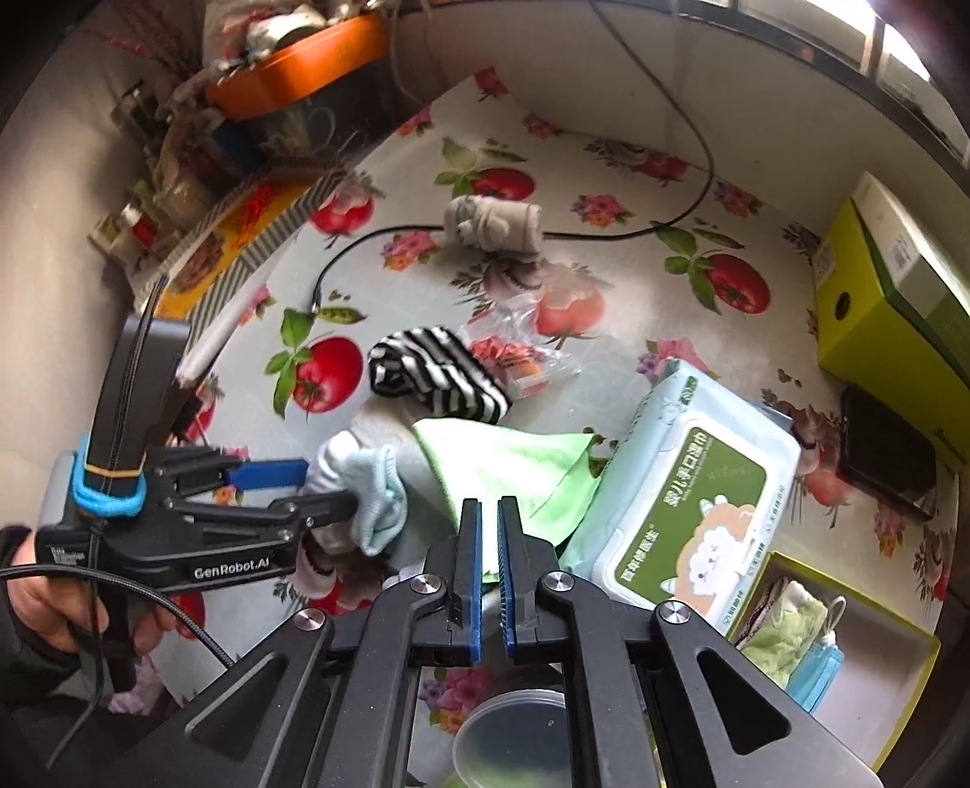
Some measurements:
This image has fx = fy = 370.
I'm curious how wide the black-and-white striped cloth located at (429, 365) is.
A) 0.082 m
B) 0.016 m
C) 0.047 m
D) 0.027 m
C

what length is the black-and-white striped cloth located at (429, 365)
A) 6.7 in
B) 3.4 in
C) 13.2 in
B

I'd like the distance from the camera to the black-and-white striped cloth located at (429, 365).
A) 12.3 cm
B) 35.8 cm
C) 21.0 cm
C

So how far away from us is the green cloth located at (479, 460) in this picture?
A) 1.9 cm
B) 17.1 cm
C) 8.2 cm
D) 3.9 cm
B

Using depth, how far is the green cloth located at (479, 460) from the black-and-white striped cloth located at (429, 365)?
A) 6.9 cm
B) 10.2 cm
A

